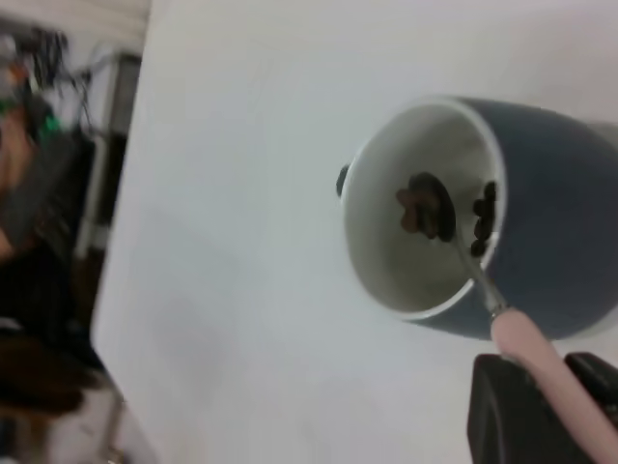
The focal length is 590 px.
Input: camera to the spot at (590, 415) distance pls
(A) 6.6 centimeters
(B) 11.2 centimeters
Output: (B) 11.2 centimeters
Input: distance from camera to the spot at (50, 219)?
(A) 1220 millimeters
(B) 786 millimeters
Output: (A) 1220 millimeters
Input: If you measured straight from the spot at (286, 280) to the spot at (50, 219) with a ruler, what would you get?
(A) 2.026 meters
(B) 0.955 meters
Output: (B) 0.955 meters
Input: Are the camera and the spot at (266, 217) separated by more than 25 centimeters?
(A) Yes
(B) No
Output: (A) Yes
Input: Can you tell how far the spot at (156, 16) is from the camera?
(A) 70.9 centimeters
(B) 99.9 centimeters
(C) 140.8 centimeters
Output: (A) 70.9 centimeters
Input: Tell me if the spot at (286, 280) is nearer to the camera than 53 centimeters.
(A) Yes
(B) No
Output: (A) Yes
